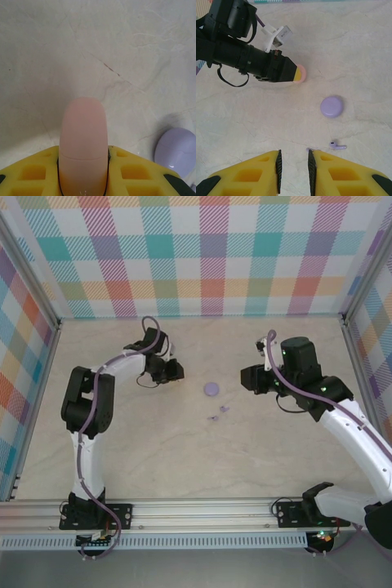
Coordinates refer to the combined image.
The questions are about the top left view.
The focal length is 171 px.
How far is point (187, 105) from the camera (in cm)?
18.0
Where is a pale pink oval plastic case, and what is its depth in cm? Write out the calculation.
Position in the image: (83, 126)
Endpoints: (59, 146), (107, 146)
Span in pixels = 107 - 59 = 48 px
Physical span: about 1.9 cm
Depth = focal length * physical span / span in pixels = 171 * 1.9 / 48 = 6.8 cm
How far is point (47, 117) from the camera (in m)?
0.107
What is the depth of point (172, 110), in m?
0.168
